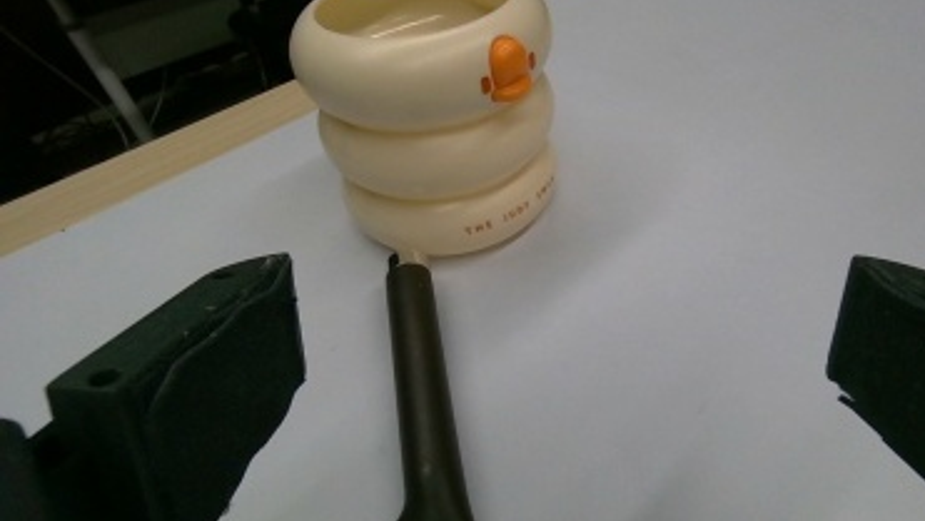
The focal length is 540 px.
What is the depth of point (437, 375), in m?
0.19
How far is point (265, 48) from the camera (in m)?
0.94
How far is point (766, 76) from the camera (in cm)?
34.4
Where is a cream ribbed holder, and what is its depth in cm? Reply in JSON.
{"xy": [420, 46], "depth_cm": 17.9}
